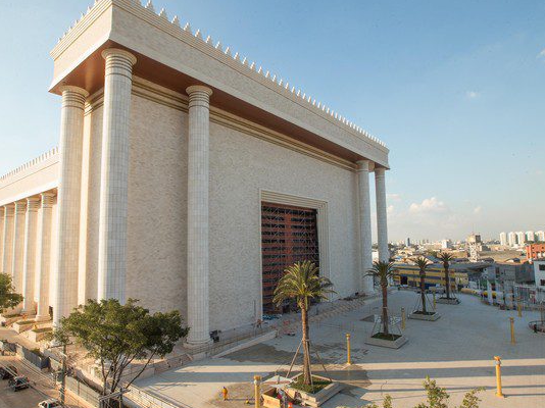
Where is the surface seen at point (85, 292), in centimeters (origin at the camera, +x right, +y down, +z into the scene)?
(-1399, 659, 2434)

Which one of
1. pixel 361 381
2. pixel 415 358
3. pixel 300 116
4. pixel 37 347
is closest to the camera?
pixel 361 381

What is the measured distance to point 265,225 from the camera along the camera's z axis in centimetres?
3674

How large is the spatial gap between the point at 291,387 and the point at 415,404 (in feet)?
20.1

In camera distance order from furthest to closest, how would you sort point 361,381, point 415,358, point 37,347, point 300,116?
point 300,116 > point 37,347 > point 415,358 > point 361,381

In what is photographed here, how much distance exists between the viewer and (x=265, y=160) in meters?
35.6

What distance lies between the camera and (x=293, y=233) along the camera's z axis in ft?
133

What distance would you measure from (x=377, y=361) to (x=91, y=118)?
28.2m

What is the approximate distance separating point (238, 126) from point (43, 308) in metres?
28.5

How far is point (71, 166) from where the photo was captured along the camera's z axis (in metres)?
25.3

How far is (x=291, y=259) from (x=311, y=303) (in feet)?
20.6

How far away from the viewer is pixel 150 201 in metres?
24.7

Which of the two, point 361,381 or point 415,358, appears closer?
point 361,381

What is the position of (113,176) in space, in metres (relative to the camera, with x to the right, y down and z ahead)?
(-10.08, -1.71, 20.98)

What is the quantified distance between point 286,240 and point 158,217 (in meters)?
17.8

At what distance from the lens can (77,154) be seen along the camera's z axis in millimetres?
25716

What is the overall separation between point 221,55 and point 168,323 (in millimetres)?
21996

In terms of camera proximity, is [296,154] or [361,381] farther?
[296,154]

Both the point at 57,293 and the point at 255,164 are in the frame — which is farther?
the point at 255,164

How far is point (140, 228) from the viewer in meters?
23.9

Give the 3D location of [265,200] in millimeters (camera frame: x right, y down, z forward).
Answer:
(-735, -366, 35716)

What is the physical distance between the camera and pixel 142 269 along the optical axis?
2365cm

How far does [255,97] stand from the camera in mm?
31421
